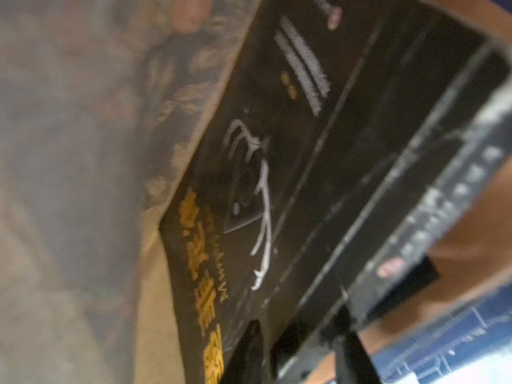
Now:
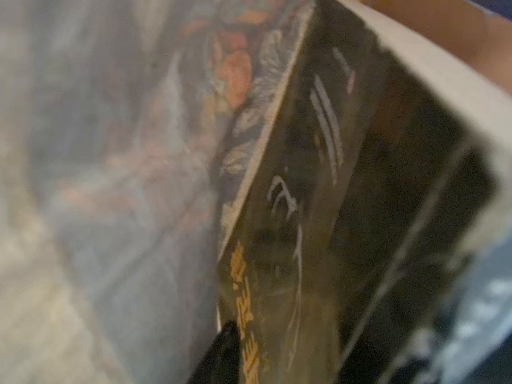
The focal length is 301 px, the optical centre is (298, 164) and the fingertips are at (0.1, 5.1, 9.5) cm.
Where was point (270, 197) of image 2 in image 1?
[227, 142]
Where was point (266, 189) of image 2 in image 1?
[222, 134]
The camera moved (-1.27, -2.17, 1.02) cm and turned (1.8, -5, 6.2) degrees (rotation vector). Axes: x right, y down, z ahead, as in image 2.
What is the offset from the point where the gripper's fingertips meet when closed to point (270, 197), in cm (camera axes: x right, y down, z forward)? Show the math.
In image 1: (227, 142)
Lens distortion: small, but non-square pixels can throw off triangulation
Depth by eye ≈ 13.0 cm
Right of the camera = (x − centre x) × depth / focal length = (270 − 298) × 13.0 / 301 = -1.2 cm
Down from the camera = (y − centre y) × depth / focal length = (197 − 164) × 13.0 / 301 = 1.4 cm
Offset = (right, down, depth) − fingertips = (-1.2, 1.4, 13.0) − (0.1, 5.1, 9.5) = (-1.3, -3.7, 3.5) cm
Between the fingers? no
